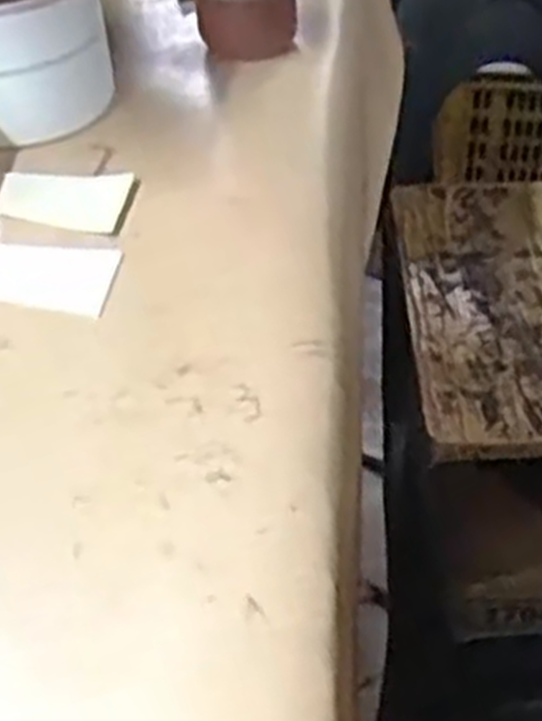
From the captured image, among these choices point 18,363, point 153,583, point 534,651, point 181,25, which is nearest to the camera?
point 153,583

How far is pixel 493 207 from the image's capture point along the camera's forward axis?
0.732m

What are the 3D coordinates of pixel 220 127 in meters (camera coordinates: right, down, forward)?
(-0.021, -0.102, 0.498)

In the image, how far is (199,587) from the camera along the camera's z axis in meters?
0.308

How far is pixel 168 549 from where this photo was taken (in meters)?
0.320

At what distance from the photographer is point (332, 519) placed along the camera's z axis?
1.063 feet

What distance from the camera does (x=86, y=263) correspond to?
16.82 inches

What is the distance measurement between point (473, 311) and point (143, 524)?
1.168 feet

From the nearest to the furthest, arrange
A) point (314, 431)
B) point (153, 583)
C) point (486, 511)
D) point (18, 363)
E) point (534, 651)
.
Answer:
point (153, 583)
point (314, 431)
point (18, 363)
point (486, 511)
point (534, 651)

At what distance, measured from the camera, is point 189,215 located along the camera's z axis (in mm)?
446

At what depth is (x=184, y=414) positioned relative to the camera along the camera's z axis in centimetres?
36.2

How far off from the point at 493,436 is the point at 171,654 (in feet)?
0.955

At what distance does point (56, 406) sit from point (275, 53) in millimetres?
248

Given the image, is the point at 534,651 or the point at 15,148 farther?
the point at 534,651

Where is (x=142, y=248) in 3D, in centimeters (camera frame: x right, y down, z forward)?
(-4.9, -4.2, 43.3)

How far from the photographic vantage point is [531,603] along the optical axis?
26.90 inches

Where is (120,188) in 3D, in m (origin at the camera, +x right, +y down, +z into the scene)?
(-0.059, -0.069, 0.458)

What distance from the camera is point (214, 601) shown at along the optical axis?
304 millimetres

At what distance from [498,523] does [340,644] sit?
366 millimetres

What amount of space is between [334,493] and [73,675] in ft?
0.306

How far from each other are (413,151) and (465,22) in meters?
0.104

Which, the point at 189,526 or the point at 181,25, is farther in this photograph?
the point at 181,25

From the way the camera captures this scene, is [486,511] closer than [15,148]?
No
